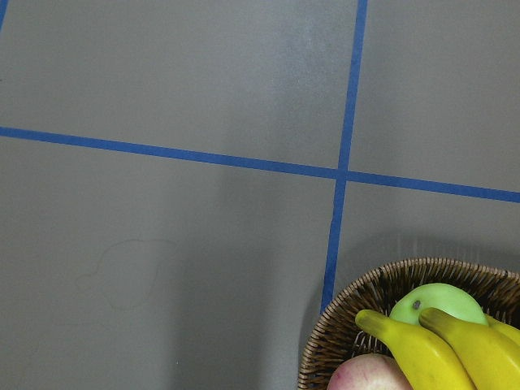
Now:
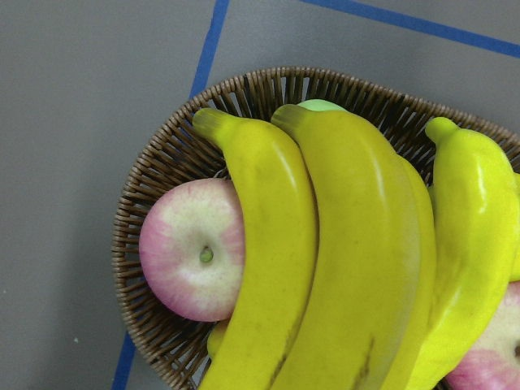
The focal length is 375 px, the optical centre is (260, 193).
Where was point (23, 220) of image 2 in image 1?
[226, 379]
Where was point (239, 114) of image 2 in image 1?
[389, 295]
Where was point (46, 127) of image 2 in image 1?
[239, 305]
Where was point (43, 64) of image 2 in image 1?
[234, 257]
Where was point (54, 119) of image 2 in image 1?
[244, 299]
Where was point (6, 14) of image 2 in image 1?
[205, 221]
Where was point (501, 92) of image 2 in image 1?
out of view
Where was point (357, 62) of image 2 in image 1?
[471, 244]
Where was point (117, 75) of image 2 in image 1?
[289, 263]
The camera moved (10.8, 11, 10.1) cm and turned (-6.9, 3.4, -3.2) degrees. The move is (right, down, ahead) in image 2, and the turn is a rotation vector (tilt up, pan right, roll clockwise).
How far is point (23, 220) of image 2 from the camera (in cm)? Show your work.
Match in image 1: (226, 379)
Lens distortion: small
With the camera's turn undone = (226, 379) rotated by (6.9, -3.4, 3.2) degrees = (197, 324)
Parallax in x = 197 - 23 = 174 px
Pixels from centre = 197 - 260 = -63 px
Depth = (focal length * move right - pixels from centre * move ahead) / parallax = (375 * 10.8 - (-63) * 10.1) / 174 = (4050 - (-636.3)) / 174 = 4686.3 / 174 = 26.9 cm
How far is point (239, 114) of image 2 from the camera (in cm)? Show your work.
Match in image 1: (389, 295)
Lens distortion: small
With the camera's turn undone = (389, 295) rotated by (6.9, -3.4, 3.2) degrees = (357, 253)
Parallax in y = 253 - 114 = 139 px
Pixels from centre = 253 - 193 = 60 px
Depth = (focal length * move down - pixels from centre * move ahead) / parallax = (375 * 11 - 60 * 10.1) / 139 = (4125 - 606) / 139 = 3519 / 139 = 25.3 cm
